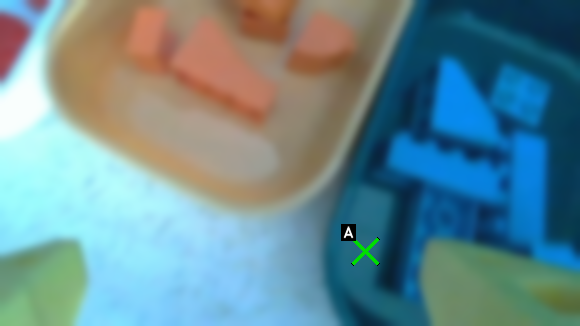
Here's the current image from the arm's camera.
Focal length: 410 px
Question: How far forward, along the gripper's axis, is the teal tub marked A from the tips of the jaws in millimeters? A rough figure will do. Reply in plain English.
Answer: Still 112 mm.

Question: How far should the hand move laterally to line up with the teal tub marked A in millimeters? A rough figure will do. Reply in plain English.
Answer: I'd say 69 mm to the right.

